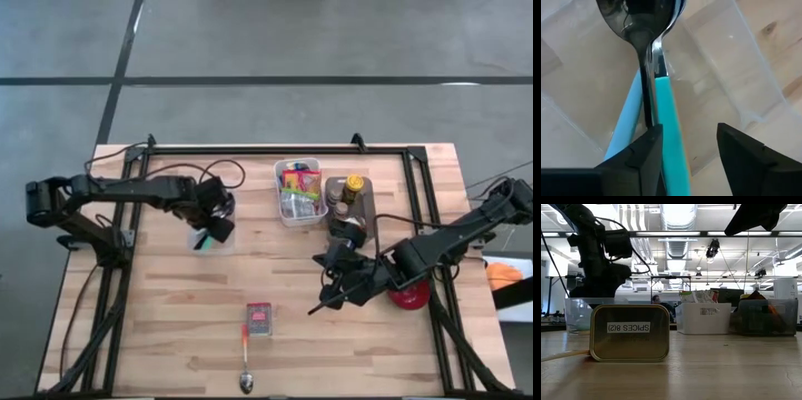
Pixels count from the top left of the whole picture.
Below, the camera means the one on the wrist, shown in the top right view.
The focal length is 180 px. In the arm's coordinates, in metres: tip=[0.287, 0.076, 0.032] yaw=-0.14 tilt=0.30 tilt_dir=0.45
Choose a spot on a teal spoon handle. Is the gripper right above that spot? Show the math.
Teal spoon handle: at (668, 135)
Spot straight below the gripper: (673, 112)
Offset right in the image ~ -0.013 m
Offset up in the image ~ -0.005 m
Image right, in the arm's axes = (cos(yaw), sin(yaw)) = (cos(-0.14), sin(-0.14)) = (0.990, -0.140)
Image up, in the arm's axes = (-sin(yaw), cos(yaw)) = (0.140, 0.990)
Move = offset right * image right + offset up * image up = -0.013 * (0.990, -0.140) + (-0.005) * (0.140, 0.990) = (-0.014, -0.003) m
Goal = tip + move = (0.287, 0.076) + (-0.014, -0.003) = (0.273, 0.073) m
Length of the move = sqrt((-0.014)**2 + (-0.003)**2) = 0.014 m
Lined up (within 0.02 m)? 0.014 < 0.02, so yes
